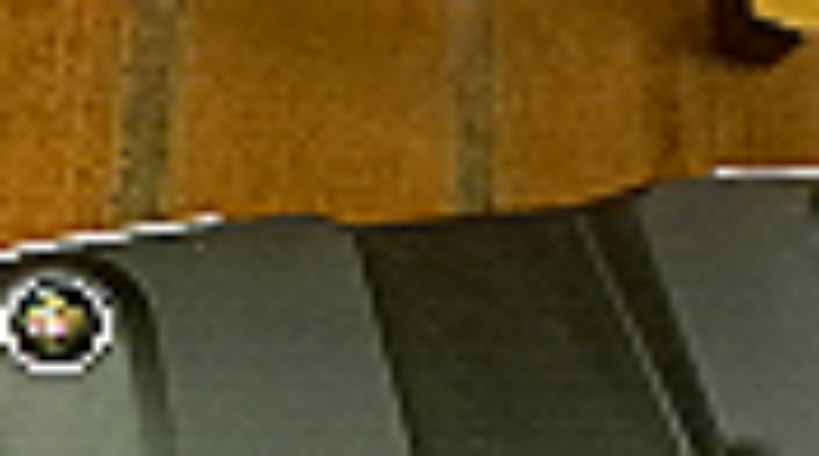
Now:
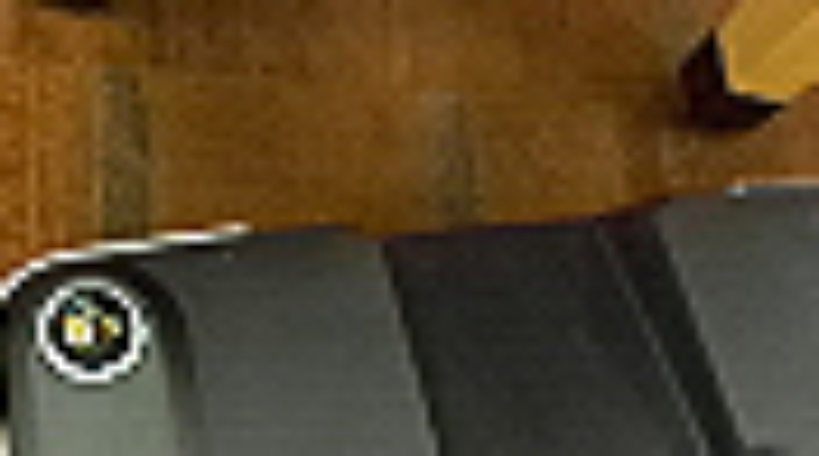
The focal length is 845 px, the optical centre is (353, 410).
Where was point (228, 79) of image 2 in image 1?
out of view
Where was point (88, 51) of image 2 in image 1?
out of view
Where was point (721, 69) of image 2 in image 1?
out of view
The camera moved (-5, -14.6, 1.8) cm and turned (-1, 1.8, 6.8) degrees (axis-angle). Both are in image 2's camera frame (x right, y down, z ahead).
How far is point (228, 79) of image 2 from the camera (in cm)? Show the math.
Match in image 1: out of view, so can't triangulate
Estimated depth ≈ 81.7 cm
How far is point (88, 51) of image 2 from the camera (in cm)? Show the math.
Match in image 1: out of view, so can't triangulate
Estimated depth ≈ 78.8 cm
